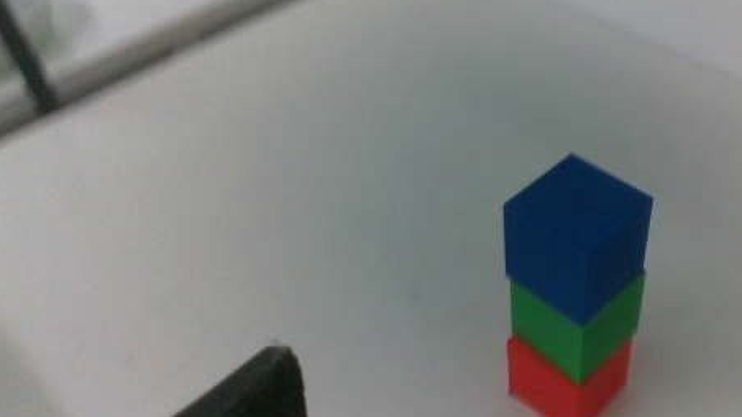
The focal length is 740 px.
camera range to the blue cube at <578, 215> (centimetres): 33.9
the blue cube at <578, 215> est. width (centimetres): 7.2
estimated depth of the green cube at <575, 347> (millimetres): 364
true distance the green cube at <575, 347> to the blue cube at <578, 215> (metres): 0.069
